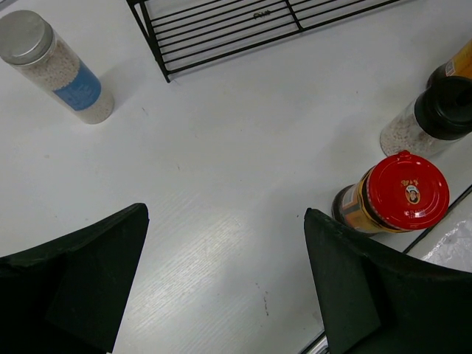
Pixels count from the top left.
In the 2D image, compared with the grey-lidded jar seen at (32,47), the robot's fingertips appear lower.
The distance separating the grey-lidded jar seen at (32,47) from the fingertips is 279 millimeters.
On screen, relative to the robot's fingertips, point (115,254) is lower.
